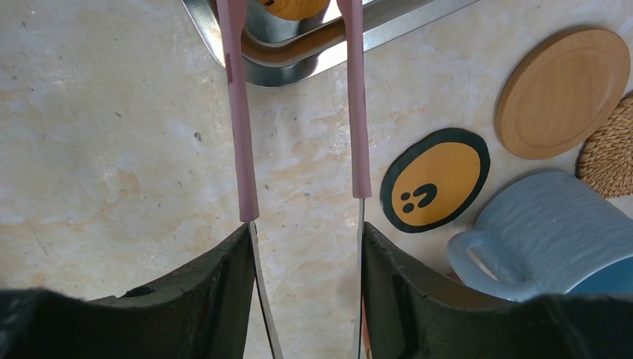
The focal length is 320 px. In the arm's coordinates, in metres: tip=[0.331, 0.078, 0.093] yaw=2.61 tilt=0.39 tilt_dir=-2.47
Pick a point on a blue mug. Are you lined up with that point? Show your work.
Blue mug: at (550, 237)
Spot straight below the gripper: (293, 157)
Offset right in the picture ≈ 0.169 m
Offset up in the picture ≈ -0.046 m
Picture right, in the arm's axes = (cos(yaw), sin(yaw)) = (cos(2.61), sin(2.61)) = (-0.862, 0.507)
Picture up, in the arm's axes = (-sin(yaw), cos(yaw)) = (-0.507, -0.862)
Move = offset right * picture right + offset up * picture up = 0.169 * (-0.862, 0.507) + (-0.046) * (-0.507, -0.862) = (-0.122, 0.125) m
Target = tip + move = (0.331, 0.078) + (-0.122, 0.125) = (0.209, 0.203) m
Distance to move = sqrt((-0.122)^2 + 0.125^2) = 0.175 m
Lined up (within 0.02 m)? 0.175 >= 0.02, so no
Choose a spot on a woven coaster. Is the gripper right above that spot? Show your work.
Woven coaster: at (605, 161)
Spot straight below the gripper: (293, 157)
Offset right in the picture ≈ 0.249 m
Offset up in the picture ≈ -0.016 m
Picture right, in the arm's axes = (cos(yaw), sin(yaw)) = (cos(2.61), sin(2.61)) = (-0.862, 0.507)
Picture up, in the arm's axes = (-sin(yaw), cos(yaw)) = (-0.507, -0.862)
Move = offset right * picture right + offset up * picture up = 0.249 * (-0.862, 0.507) + (-0.016) * (-0.507, -0.862) = (-0.207, 0.140) m
Target = tip + move = (0.331, 0.078) + (-0.207, 0.140) = (0.124, 0.218) m
Distance to move = sqrt((-0.207)^2 + 0.140^2) = 0.250 m
Lined up (within 0.02 m)? 0.250 >= 0.02, so no
